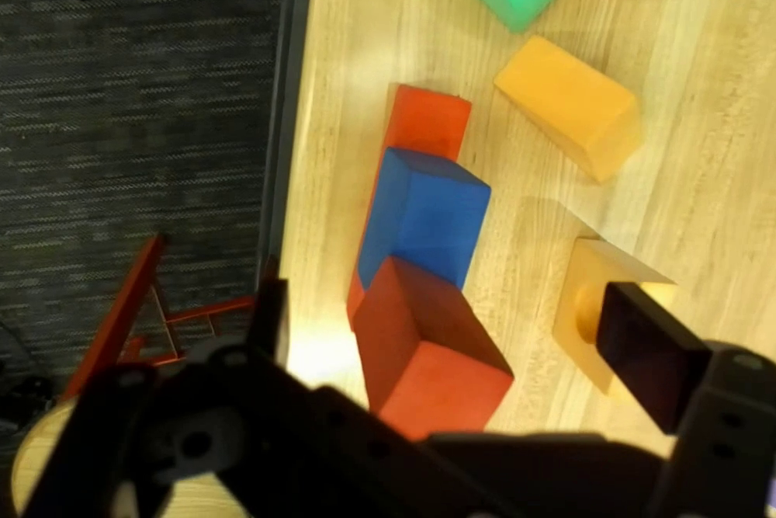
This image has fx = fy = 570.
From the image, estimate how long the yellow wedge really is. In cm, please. approximately 9.6 cm
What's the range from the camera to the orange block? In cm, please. approximately 18.7 cm
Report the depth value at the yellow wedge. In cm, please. approximately 31.4 cm
